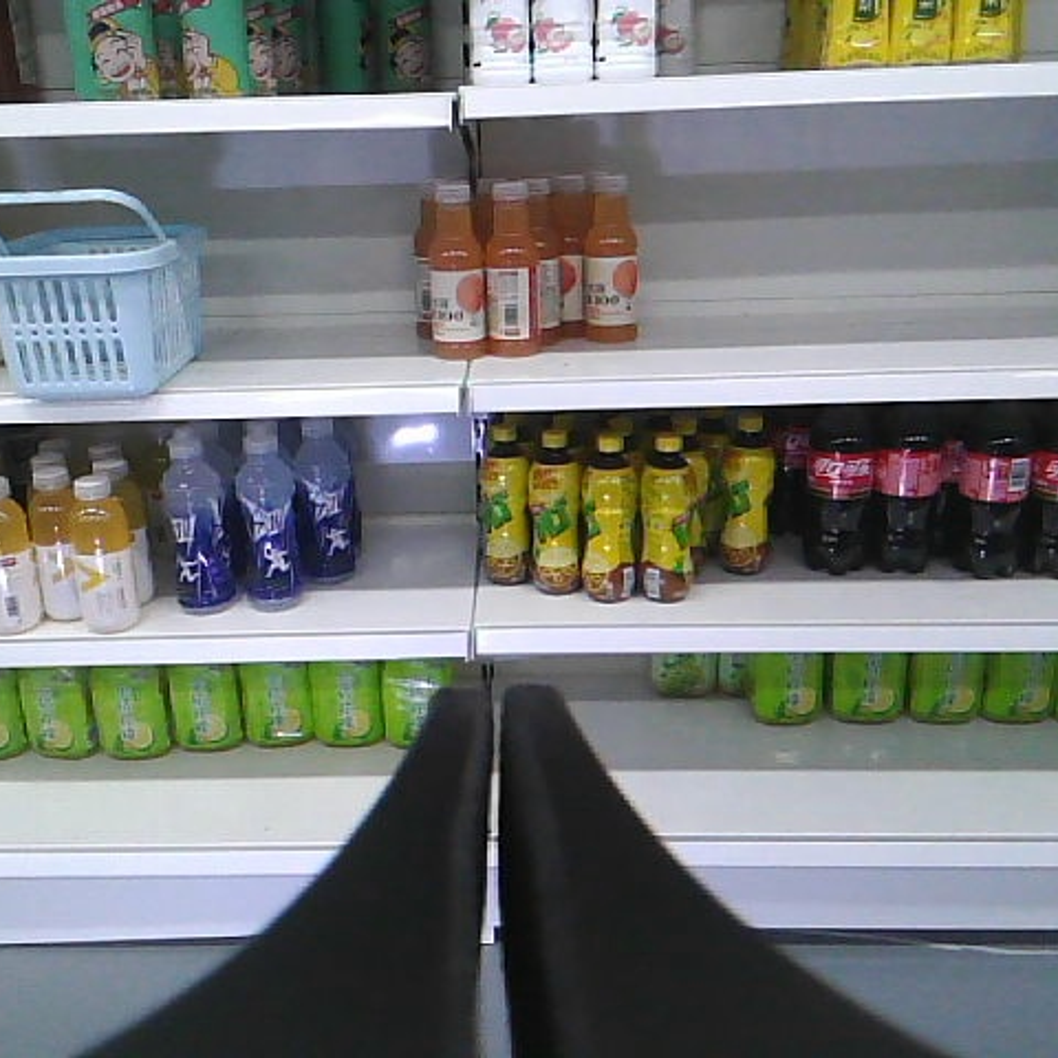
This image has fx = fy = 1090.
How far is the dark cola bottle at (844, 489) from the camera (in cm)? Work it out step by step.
Actual size ≈ 7.6 cm
Edges: (807, 487), (871, 492)
Size in pixels = √((871 − 807)² + (492 − 487)²) = 64 px
Depth = focal length × actual size ÷ size in pixels = 1090 × 7.6 ÷ 64 = 129.4 cm
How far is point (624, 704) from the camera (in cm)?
157.4
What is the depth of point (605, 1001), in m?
0.063
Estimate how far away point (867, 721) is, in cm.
151.6
